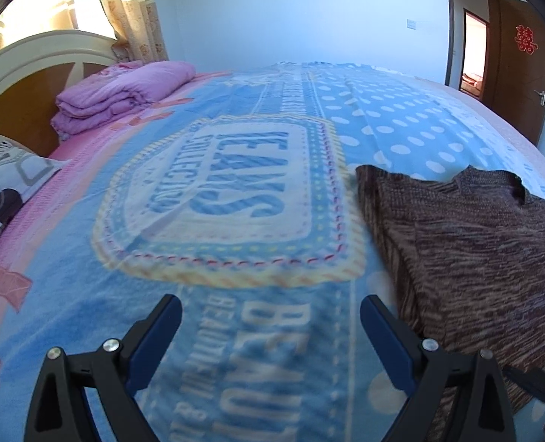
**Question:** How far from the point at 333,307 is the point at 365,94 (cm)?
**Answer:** Roughly 53.7 centimeters.

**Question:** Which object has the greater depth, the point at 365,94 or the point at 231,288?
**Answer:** The point at 365,94.

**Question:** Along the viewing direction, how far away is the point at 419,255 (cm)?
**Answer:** Roughly 14.5 centimeters.

